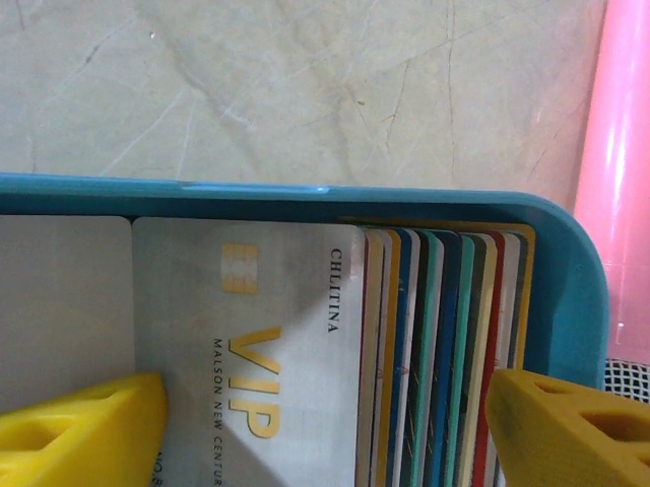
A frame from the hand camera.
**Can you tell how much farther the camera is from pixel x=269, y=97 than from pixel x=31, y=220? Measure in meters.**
Approximately 0.026 m

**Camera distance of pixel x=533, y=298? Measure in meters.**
Approximately 0.110 m

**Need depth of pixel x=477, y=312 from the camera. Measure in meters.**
Approximately 0.098 m

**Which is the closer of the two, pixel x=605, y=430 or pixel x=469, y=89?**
Pixel x=605, y=430

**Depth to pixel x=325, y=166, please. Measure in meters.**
Approximately 0.117 m

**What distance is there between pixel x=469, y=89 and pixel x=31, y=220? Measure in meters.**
Approximately 0.130 m

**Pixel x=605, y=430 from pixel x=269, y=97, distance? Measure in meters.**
Approximately 0.106 m

